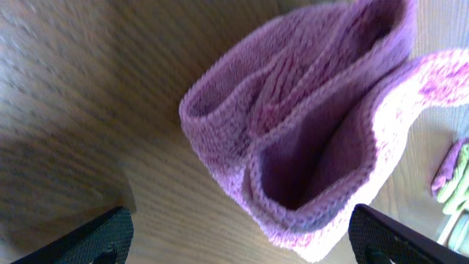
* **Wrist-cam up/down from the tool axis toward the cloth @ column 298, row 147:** Up
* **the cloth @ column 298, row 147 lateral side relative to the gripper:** Right
